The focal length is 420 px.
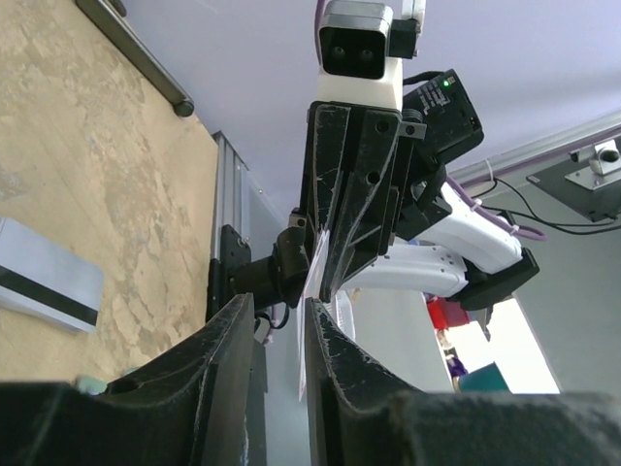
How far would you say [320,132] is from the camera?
26.6 cm

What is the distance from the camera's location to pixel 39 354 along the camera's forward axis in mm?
267

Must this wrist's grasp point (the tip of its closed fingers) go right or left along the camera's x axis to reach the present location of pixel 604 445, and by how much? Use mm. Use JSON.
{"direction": "right", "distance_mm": 33}

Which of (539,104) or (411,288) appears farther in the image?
(539,104)

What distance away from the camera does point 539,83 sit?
0.701 m

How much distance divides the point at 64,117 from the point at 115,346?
0.686ft

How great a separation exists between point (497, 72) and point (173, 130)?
1.682ft

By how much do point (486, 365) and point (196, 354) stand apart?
115.33 inches

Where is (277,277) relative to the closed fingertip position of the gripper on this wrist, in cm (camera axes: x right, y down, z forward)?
(-3.0, 2.9, 36.8)

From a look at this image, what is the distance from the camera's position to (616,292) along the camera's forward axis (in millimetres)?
2644

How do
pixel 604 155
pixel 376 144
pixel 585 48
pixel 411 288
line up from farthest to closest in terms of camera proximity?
pixel 604 155 > pixel 585 48 > pixel 411 288 > pixel 376 144

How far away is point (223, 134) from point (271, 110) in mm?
95

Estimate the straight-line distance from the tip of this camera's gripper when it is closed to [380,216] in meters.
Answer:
0.155

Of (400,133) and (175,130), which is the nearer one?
(400,133)

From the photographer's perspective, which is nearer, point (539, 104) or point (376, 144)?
point (376, 144)

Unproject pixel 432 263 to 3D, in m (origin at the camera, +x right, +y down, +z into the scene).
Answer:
(0.158, 0.040, 0.544)

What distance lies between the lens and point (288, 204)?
34.21 inches

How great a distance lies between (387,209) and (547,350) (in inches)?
111.17

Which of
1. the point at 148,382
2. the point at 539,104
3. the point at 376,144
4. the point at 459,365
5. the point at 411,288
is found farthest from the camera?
the point at 459,365

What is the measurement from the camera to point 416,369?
104.14 inches

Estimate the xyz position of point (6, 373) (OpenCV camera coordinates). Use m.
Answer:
(-0.184, 0.085, 0.244)

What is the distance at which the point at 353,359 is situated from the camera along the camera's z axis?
0.088 metres

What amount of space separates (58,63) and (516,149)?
2.498 ft

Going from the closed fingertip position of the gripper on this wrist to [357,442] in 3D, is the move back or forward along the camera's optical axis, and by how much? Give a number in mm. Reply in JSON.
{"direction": "back", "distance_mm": 105}

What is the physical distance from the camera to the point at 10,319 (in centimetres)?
25.7

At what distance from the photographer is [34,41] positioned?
0.366 meters

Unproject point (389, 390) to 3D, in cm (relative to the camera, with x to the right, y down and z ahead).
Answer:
(1.3, 2.7, 7.1)
